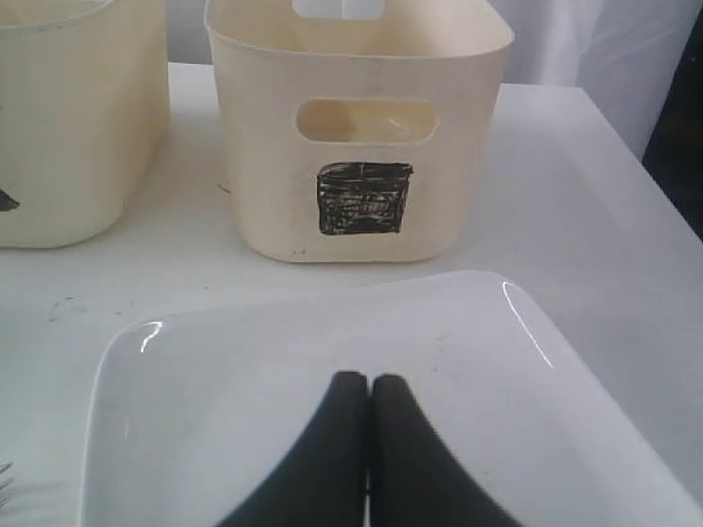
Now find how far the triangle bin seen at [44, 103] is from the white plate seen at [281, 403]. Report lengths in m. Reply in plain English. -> About 0.204 m, straight-line.
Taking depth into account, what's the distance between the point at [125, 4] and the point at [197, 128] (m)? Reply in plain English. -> Close to 0.208 m.
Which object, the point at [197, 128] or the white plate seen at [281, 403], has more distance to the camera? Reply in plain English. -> Looks like the point at [197, 128].
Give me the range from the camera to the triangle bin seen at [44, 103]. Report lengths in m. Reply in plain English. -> I'd say 0.350 m.
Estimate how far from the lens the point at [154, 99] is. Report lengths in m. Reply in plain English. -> 0.501 m from the camera.
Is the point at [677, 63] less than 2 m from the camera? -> Yes
